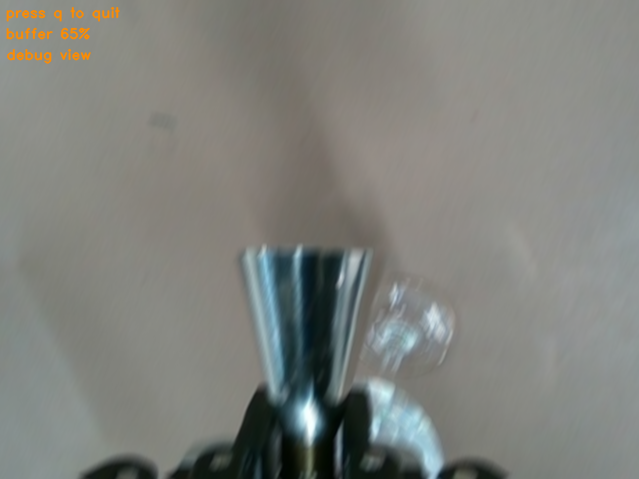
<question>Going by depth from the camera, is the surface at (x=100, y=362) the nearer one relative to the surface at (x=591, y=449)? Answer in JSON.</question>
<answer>{"estimate": false}</answer>
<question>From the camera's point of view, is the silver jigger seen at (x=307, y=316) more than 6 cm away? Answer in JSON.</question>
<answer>{"estimate": true}</answer>
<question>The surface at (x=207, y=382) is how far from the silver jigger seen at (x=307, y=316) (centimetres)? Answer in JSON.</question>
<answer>{"estimate_cm": 31.7}</answer>
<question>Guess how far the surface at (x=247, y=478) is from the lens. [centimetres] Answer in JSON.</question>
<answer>{"estimate_cm": 11.6}</answer>
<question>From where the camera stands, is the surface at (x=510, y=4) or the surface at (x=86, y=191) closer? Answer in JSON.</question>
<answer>{"estimate": "surface at (x=510, y=4)"}</answer>
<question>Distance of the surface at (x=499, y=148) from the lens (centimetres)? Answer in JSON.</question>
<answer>{"estimate_cm": 30.4}</answer>
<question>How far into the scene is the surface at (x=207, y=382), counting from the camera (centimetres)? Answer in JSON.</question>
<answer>{"estimate_cm": 42.2}</answer>
